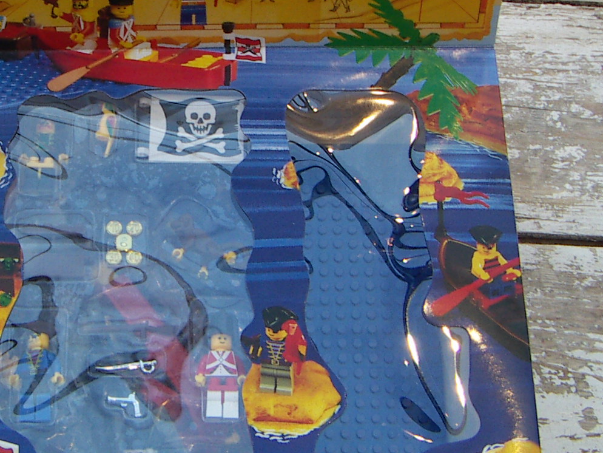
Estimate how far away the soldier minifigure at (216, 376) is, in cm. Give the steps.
Edges: (219, 332), (219, 421)
Physical size ≈ 4.4 cm
Size in pixels = 421 - 332 = 89 px
Focal length ≈ 1290 px
Depth = focal length * physical size / size in pixels = 1290 * 4.4 / 89 = 63.8 cm
